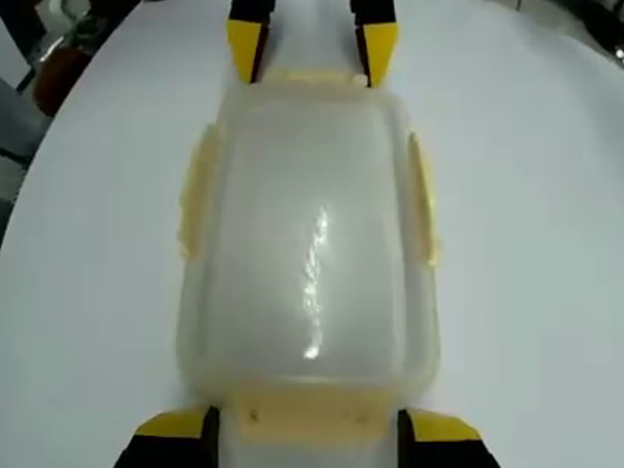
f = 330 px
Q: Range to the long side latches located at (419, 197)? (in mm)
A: About 159 millimetres.
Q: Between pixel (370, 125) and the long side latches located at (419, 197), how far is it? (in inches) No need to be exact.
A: Approximately 2 inches.
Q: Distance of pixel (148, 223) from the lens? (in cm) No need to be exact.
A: It's roughly 15 centimetres from the lens.
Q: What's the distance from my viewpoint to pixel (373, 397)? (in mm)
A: 119 millimetres from the camera.
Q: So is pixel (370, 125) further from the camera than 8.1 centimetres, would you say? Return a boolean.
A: True
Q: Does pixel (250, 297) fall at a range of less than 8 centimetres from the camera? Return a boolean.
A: False
